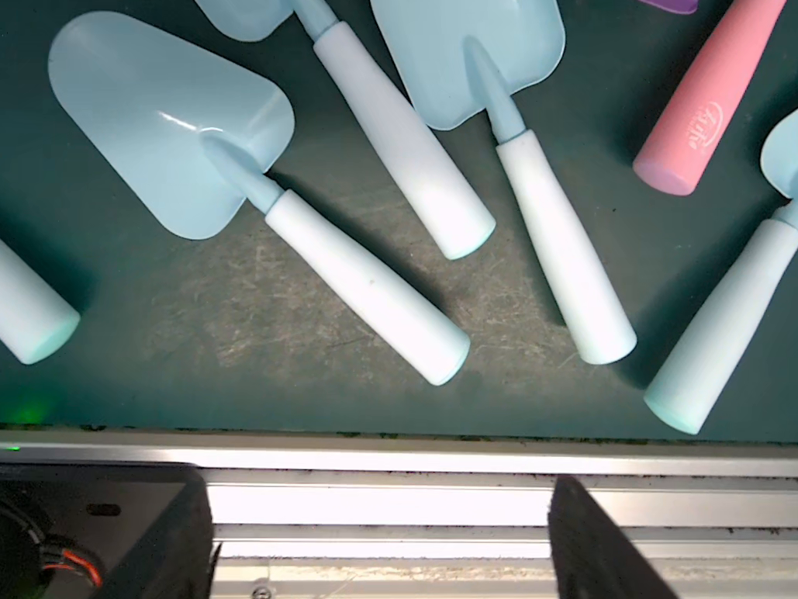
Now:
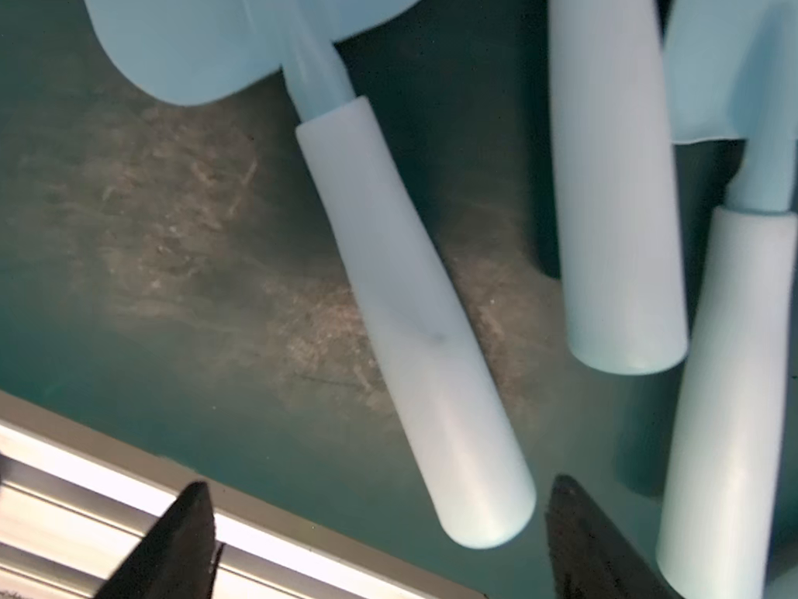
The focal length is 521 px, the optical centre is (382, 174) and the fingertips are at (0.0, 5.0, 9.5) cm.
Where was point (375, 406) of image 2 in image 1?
[379, 344]
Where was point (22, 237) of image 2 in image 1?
[165, 338]
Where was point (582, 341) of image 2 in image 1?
[444, 246]
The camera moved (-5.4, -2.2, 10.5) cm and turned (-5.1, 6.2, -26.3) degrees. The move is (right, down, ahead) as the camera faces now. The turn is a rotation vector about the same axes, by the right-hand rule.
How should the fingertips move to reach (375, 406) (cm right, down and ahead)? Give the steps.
Same point in image 1: (379, 344)
Lens distortion: small
With the camera's turn undone = (379, 344) rotated by (5.1, -6.2, 26.3) degrees = (261, 266)
Parallax in y = 266 - 406 = -140 px
Pixels from centre = 266 - 174 = 92 px
Depth = (focal length × move down - pixels from centre × move ahead) / parallax = (521 × (-2.2) - 92 × 10.5) / (-140) = (-1146.2 - 966) / (-140) = -2112.2 / (-140) = 15.1 cm
Right of the camera ≈ -0.2 cm
Down from the camera ≈ 6.3 cm
Offset = (right, down, depth) - fingertips = (-0.2, 6.3, 15.1) - (0.0, 5.0, 9.5) = (-0.2, 1.3, 5.6) cm
Would closing now pinch that exact spot? no
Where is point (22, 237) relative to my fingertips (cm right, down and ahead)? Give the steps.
Same point in image 1: (165, 338)
Lens distortion: small, but non-square pixels can throw off triangulation
Estimated depth ≈ 12.8 cm
Right of the camera ≈ -8.9 cm
Down from the camera ≈ 1.4 cm
Offset = (right, down, depth) - fingertips = (-8.9, 1.4, 12.8) - (0.0, 5.0, 9.5) = (-8.9, -3.6, 3.3) cm
Would closing now pinch that exact spot? no
